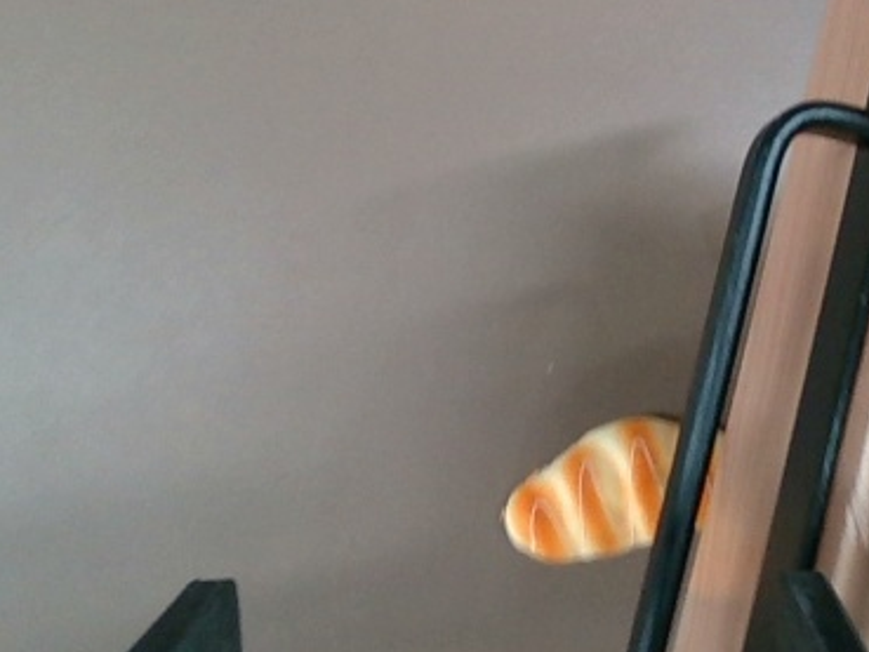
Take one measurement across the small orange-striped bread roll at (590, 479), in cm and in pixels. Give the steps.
Physical span ≈ 6.0 cm
Edge pixels: (584, 435), (602, 558)
Span in the image = √((602 - 584)² + (558 - 435)²) = 124 px
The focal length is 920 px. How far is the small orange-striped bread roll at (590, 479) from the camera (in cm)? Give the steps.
Depth = focal length × physical span / span in the image = 920 × 6.0 / 124 = 44.5 cm
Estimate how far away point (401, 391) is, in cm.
47.1
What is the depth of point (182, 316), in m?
0.467
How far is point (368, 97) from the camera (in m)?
0.479
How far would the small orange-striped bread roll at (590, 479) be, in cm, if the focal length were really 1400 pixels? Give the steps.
Depth = focal length × physical span / span in the image = 1400 × 6.0 / 124 = 67.7 cm
